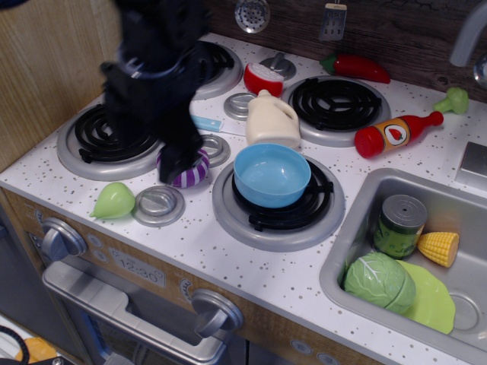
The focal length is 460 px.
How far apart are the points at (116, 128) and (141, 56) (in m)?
0.102
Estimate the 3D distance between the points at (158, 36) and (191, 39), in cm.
2.5
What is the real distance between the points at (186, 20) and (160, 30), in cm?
1.6
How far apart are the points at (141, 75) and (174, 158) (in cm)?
6.8
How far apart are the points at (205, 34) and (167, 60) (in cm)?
3.0
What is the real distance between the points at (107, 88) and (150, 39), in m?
0.098
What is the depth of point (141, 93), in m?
0.312
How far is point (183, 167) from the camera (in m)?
0.376
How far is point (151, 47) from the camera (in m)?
0.273
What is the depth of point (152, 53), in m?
0.276
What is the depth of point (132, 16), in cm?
26.4
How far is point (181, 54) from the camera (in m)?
0.286
